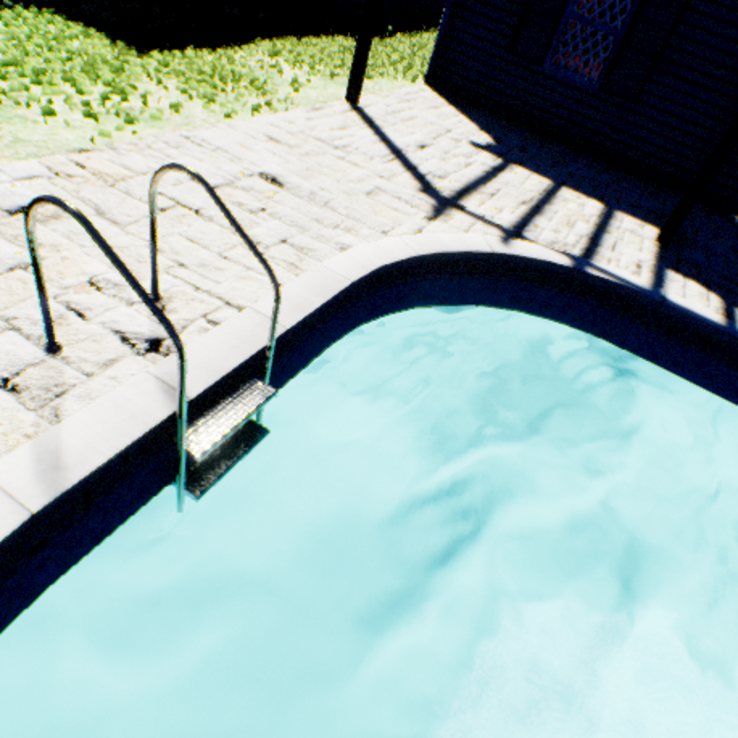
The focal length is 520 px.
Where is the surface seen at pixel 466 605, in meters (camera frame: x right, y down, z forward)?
(0.95, 2.28, 4.95)

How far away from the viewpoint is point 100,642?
11.1 feet

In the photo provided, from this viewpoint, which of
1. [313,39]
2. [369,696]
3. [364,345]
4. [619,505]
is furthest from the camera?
[313,39]

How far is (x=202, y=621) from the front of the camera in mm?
4331

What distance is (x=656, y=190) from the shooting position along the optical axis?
332 inches

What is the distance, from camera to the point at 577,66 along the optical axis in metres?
8.84

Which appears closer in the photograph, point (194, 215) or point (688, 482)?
point (194, 215)

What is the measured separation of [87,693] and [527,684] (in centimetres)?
350

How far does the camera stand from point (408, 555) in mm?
5203

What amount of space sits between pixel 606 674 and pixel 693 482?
2.53 metres

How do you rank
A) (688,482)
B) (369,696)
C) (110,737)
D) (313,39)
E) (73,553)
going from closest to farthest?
(73,553) < (110,737) < (369,696) < (688,482) < (313,39)

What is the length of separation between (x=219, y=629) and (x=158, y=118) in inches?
197

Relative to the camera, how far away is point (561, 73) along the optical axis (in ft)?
28.8

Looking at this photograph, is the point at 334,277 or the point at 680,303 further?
the point at 680,303

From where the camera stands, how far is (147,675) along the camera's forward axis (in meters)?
3.97

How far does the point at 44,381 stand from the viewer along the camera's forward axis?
103 inches

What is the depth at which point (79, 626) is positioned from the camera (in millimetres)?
3020

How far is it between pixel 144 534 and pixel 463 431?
4.41m

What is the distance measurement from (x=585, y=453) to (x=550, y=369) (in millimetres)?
1308

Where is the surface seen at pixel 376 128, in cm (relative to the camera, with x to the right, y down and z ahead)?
(11, -331, 705)

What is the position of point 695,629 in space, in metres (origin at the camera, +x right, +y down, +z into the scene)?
(3.47, 2.76, 5.33)

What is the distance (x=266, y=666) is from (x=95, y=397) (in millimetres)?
2786

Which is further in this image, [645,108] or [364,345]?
[645,108]
